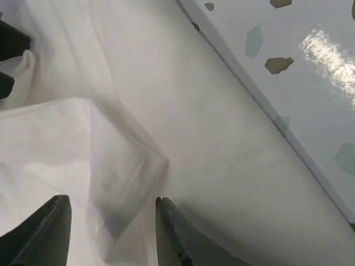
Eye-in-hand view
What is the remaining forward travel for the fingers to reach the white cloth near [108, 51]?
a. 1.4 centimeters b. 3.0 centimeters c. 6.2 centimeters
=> c
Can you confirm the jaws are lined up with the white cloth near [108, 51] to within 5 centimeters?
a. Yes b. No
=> a
